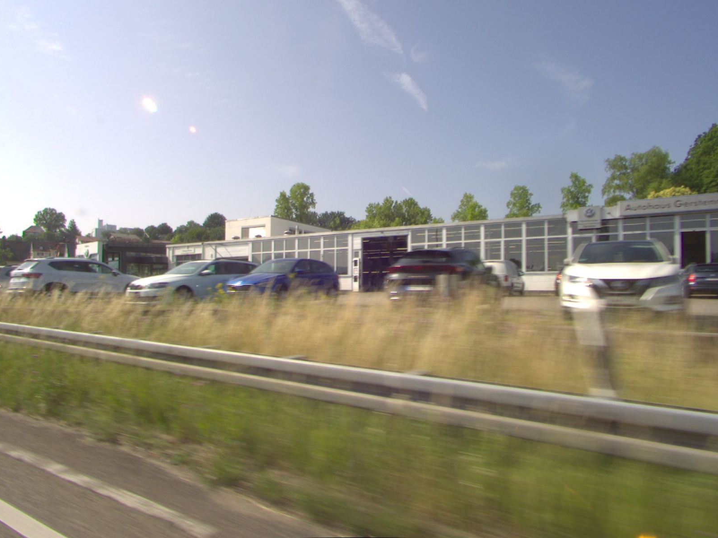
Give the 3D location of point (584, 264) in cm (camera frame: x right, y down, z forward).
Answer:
(412, -7, 809)

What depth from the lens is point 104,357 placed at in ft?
18.1

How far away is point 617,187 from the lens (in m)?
72.5

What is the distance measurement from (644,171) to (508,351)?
80030 mm

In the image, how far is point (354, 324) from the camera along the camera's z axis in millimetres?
5902

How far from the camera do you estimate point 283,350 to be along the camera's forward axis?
5.02 m

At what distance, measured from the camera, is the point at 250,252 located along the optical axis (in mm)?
38347

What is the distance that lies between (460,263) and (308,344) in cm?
478

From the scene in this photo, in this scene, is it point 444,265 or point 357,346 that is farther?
point 444,265

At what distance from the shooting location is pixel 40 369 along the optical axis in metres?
5.02

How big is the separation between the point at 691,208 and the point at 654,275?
780 inches

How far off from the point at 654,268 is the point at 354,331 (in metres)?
5.13

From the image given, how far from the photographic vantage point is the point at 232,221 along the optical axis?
65.1 m

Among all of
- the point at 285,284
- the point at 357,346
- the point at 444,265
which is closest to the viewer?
the point at 357,346

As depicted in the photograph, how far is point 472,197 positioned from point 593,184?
19387mm

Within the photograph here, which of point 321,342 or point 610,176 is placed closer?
point 321,342

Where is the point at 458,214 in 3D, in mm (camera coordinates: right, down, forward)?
(17808, -9244, 79192)

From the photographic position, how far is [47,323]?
23.8 feet

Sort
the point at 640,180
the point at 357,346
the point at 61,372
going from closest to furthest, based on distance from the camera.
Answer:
the point at 357,346
the point at 61,372
the point at 640,180

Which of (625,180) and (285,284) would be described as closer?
(285,284)

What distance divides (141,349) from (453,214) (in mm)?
77703

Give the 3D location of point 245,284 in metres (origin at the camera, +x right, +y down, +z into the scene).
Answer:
(-2.97, 0.38, 11.44)

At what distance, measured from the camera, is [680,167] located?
2927 inches
